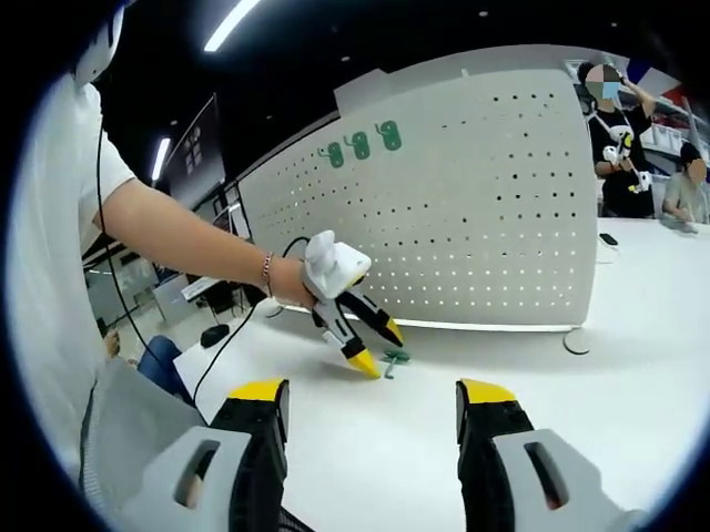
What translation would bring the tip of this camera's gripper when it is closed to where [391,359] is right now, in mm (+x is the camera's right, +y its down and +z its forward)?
(23, 78, 214)

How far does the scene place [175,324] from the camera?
9.531 feet

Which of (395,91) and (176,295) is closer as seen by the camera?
(395,91)

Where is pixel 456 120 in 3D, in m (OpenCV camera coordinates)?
(0.112, -0.195, 0.238)

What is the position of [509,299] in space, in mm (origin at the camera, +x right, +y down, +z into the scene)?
(208, 40, 301)

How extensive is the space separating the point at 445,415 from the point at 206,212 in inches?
190.33

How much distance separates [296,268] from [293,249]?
8.05 inches

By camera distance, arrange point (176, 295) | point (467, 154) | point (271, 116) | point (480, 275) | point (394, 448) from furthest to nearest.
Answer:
point (176, 295) > point (271, 116) > point (480, 275) > point (467, 154) > point (394, 448)

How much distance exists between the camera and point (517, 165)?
224 millimetres

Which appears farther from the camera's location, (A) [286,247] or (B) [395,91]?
(B) [395,91]

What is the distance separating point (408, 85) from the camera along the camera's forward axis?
2148mm

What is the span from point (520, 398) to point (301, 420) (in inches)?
10.86

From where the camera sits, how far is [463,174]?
268 mm

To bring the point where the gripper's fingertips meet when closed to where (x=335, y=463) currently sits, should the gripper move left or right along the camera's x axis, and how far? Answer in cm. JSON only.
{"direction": "left", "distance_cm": 4.7}

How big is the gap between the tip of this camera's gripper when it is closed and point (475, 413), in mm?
62

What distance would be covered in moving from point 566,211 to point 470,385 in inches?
10.44

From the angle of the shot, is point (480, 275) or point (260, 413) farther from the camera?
point (480, 275)

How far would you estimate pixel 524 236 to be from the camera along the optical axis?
0.256 m

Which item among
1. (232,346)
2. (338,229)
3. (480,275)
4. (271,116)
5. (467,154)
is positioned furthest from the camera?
(271,116)

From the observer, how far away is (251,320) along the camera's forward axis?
602 millimetres

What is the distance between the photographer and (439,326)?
38.5 cm

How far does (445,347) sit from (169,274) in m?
4.977

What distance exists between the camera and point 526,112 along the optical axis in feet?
0.609

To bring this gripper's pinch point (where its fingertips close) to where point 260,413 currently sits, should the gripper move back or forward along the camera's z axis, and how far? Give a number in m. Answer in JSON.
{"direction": "back", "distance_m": 0.062}

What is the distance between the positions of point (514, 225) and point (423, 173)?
0.141 meters

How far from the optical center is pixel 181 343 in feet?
7.155

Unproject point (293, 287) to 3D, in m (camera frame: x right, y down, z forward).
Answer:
(-0.104, 0.021, 0.312)
